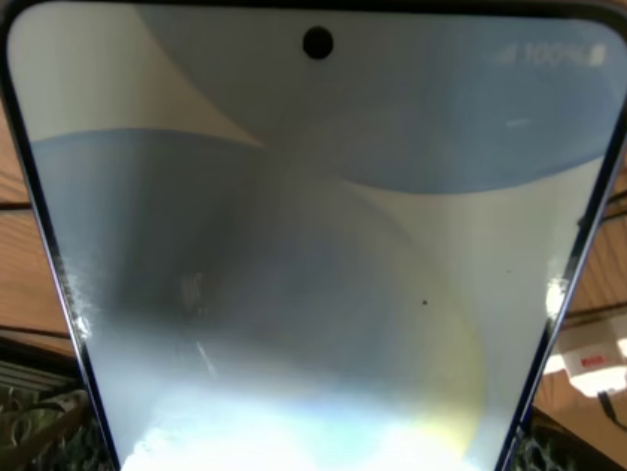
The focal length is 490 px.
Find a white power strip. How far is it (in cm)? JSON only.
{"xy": [594, 346], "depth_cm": 43.4}
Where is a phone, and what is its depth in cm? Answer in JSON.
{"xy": [320, 160], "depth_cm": 6.2}
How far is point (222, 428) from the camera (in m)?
0.085
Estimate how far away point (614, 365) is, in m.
0.420
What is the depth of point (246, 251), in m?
0.068
